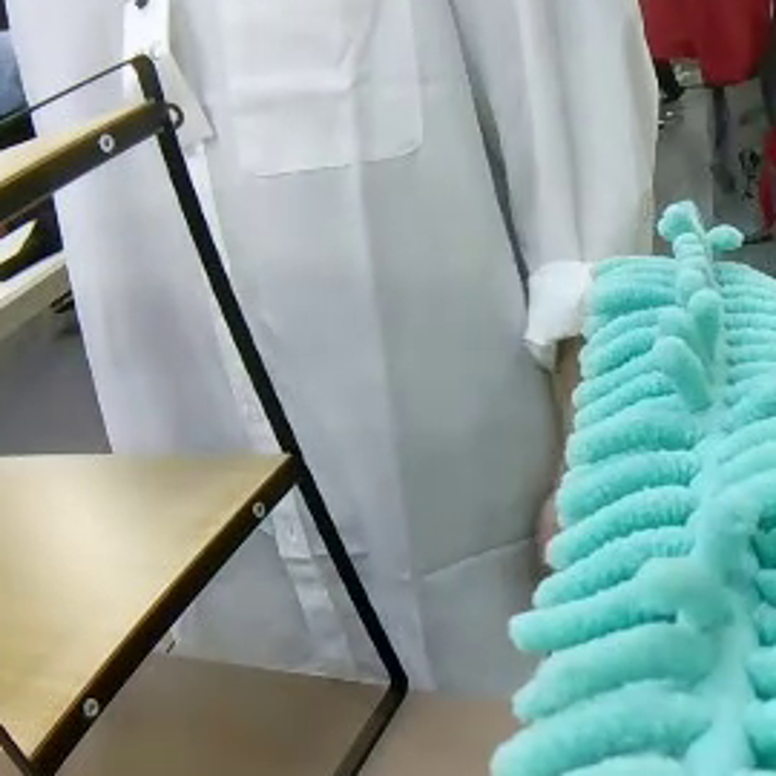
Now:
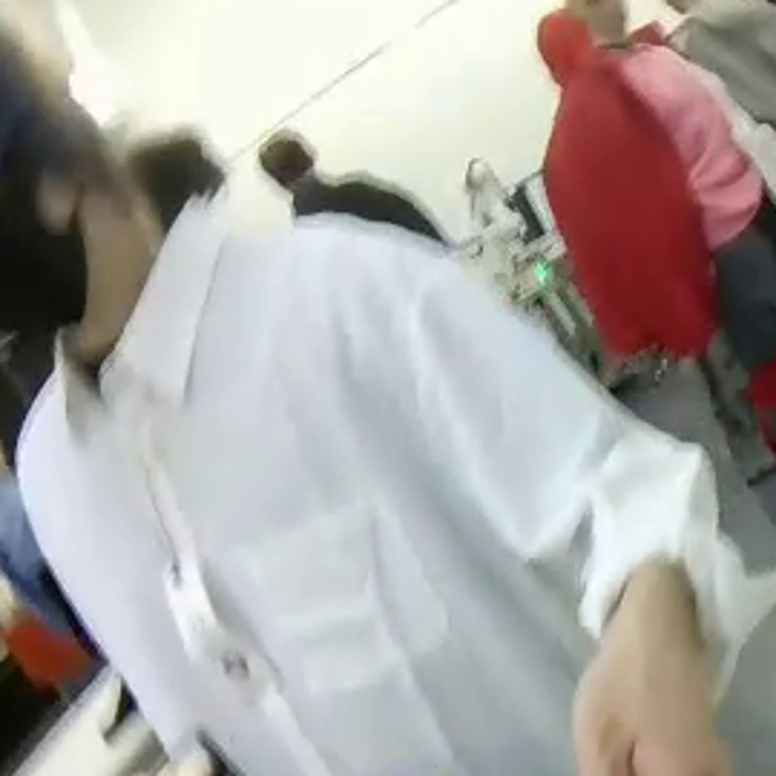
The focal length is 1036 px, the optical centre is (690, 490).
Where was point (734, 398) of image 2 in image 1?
[736, 158]
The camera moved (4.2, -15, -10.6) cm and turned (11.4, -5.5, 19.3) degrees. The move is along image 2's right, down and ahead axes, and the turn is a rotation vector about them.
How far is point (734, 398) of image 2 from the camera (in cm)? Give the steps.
Match in image 1: (736, 158)
Lens distortion: too large to triangulate
Depth ≈ 296.8 cm
